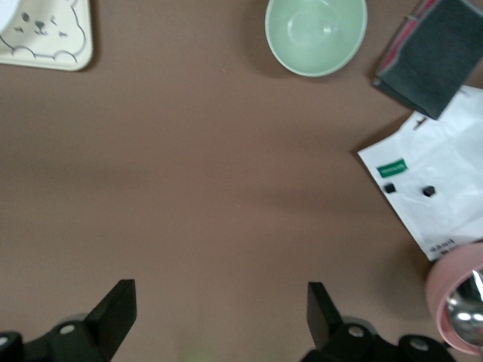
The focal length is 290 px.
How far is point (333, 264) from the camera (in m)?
0.53
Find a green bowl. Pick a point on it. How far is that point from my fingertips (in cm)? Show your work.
Where the fingertips would meet: at (224, 288), depth ≈ 16.4 cm
Green bowl: at (314, 35), depth ≈ 38.8 cm
Forward = object depth − fingertip depth = 38.8 − 16.4 = 22.4 cm
Right of the fingertips ≈ 10.6 cm
Down from the fingertips ≈ -25.6 cm
Distance = √(forward² + right² + down²) = √(22.4² + 10.6² + (-25.6)²) = 35.6 cm
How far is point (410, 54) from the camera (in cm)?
38.7
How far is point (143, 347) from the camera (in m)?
0.60
